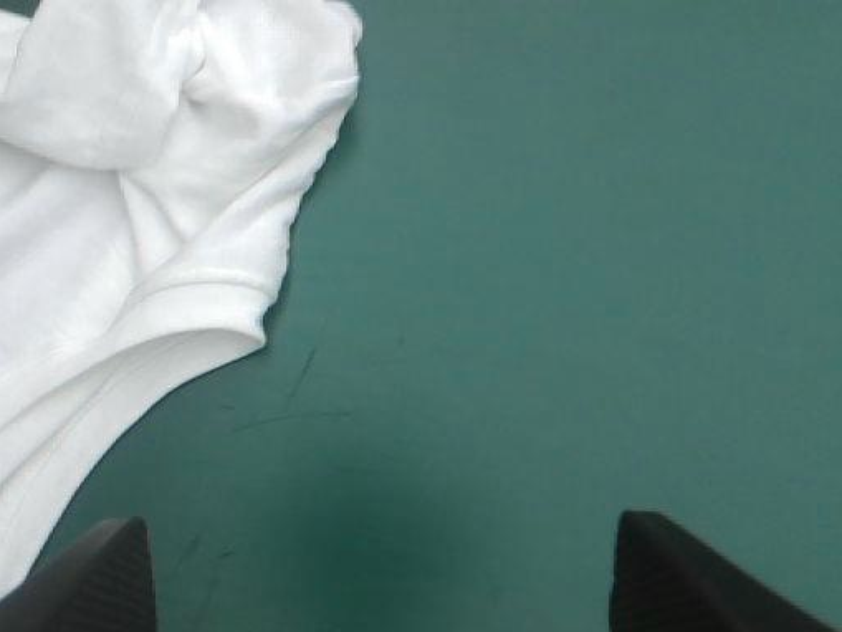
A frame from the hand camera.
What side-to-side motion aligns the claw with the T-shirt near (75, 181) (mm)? 118 mm to the left.
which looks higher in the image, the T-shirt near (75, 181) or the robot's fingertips The T-shirt near (75, 181).
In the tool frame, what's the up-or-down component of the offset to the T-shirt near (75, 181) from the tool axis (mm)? 24 mm up.
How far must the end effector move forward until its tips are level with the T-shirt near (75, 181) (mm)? Around 229 mm.
